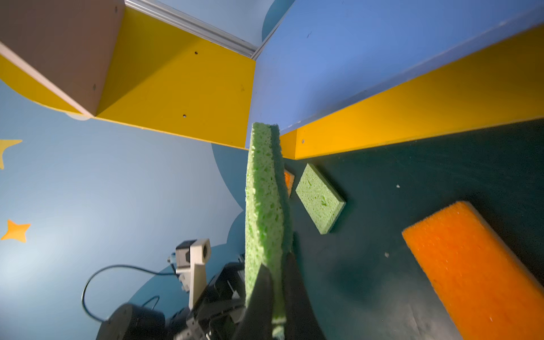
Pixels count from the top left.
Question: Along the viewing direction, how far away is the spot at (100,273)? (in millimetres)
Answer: 576

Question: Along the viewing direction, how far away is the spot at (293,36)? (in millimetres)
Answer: 285

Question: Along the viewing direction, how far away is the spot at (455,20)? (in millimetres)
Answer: 103

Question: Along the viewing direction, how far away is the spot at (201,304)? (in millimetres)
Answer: 279

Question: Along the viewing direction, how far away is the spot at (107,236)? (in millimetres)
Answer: 579

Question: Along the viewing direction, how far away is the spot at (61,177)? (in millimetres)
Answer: 529

